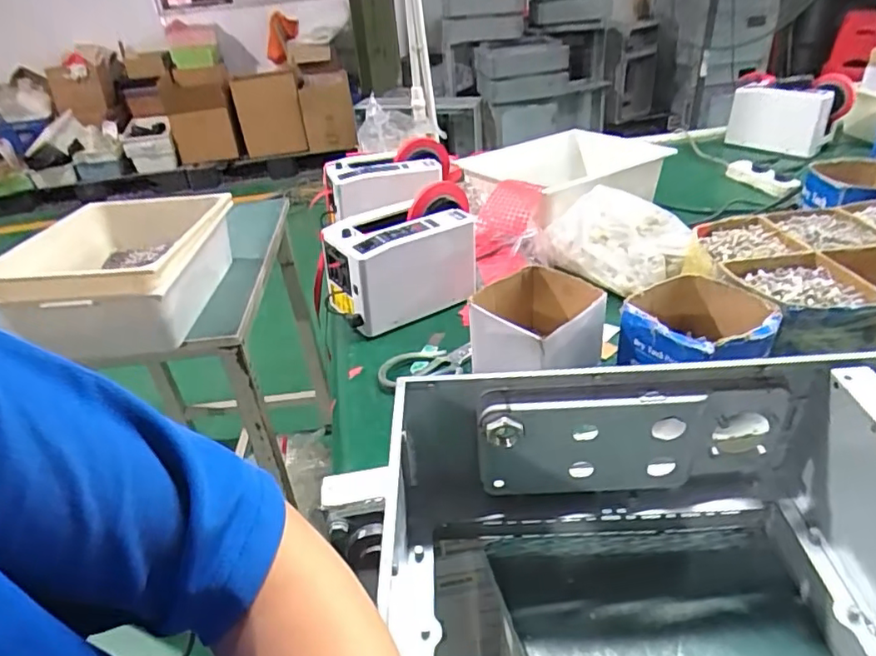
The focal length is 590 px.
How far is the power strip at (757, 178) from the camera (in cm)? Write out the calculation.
Opposite edges: (728, 164), (795, 190)
Actual span: about 15.9 cm
Apparent span = sqrt((795 - 728)^2 + (190 - 164)^2) = 72 px
Depth = focal length * actual span / apparent span = 590 * 15.9 / 72 = 130.3 cm
